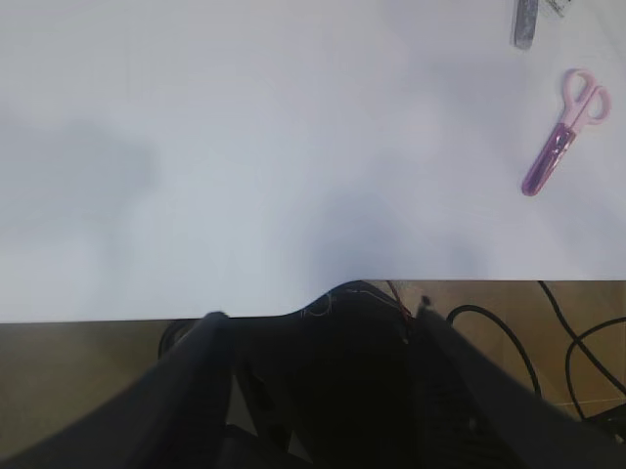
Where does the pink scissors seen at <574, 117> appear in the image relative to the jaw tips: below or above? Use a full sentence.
In the image, the pink scissors seen at <574, 117> is above the jaw tips.
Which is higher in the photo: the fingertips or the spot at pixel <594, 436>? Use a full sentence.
In the photo, the fingertips appear higher than the spot at pixel <594, 436>.
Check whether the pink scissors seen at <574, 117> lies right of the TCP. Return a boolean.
True
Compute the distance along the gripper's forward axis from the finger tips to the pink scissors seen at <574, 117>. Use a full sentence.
The remaining forward travel before the fingers are even with the pink scissors seen at <574, 117> is 319 mm.
